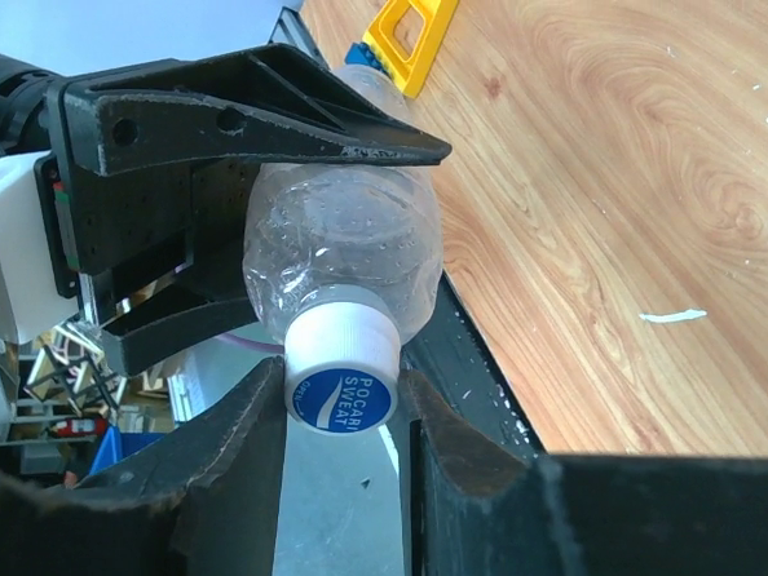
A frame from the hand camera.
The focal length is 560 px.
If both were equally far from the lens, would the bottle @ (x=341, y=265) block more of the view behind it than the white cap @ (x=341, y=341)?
yes
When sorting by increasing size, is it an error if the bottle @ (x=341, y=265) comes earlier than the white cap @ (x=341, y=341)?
yes
